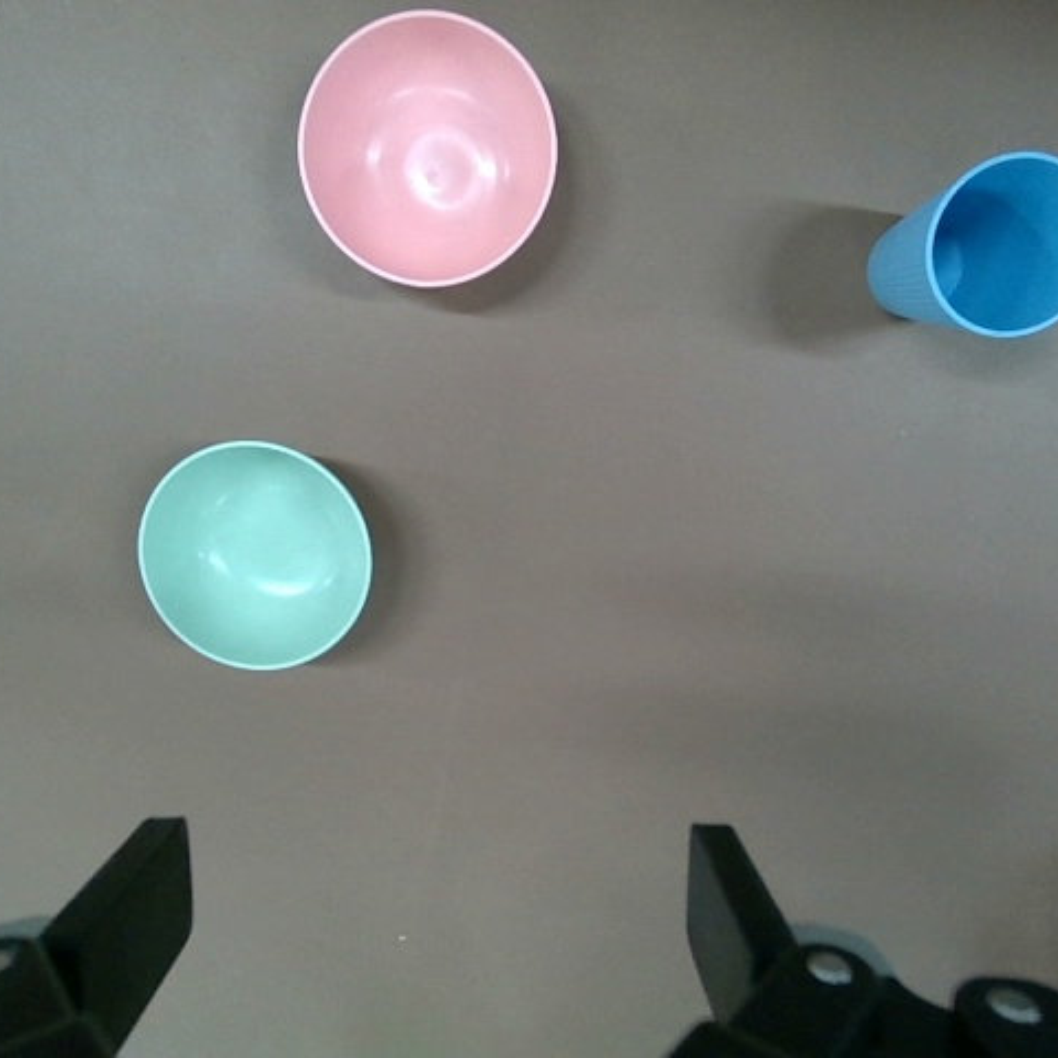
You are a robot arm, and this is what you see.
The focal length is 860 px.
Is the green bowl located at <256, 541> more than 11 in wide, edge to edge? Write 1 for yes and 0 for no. 0
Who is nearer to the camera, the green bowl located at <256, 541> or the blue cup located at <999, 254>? The blue cup
